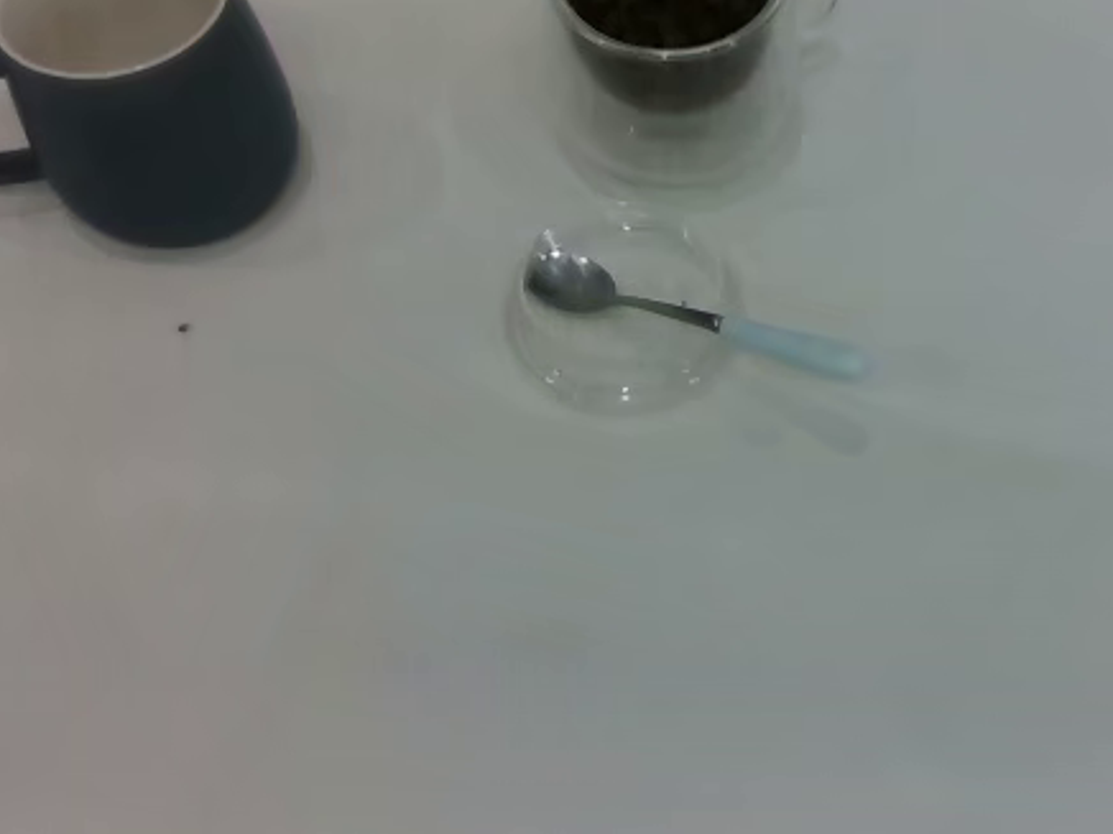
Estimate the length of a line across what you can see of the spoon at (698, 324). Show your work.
Physical span ≈ 12.7 cm
Endpoints: (528, 262), (847, 379)
Span in the image = sqrt((847 - 528)^2 + (379 - 262)^2) = 340 px
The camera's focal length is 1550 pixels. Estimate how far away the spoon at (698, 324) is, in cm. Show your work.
Depth = focal length * physical span / span in the image = 1550 * 12.7 / 340 = 57.9 cm
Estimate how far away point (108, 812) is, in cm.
47.1
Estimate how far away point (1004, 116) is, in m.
0.63
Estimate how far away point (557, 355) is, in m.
0.56
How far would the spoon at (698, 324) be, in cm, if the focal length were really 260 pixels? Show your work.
Depth = focal length * physical span / span in the image = 260 * 12.7 / 340 = 9.7 cm
